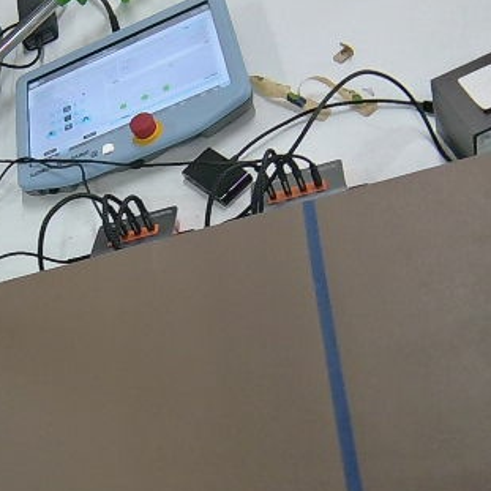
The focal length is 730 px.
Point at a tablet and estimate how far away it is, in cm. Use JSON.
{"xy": [163, 81], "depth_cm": 86.6}
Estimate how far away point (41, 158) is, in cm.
88.4
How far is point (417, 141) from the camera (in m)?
0.71
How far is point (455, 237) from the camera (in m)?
0.53
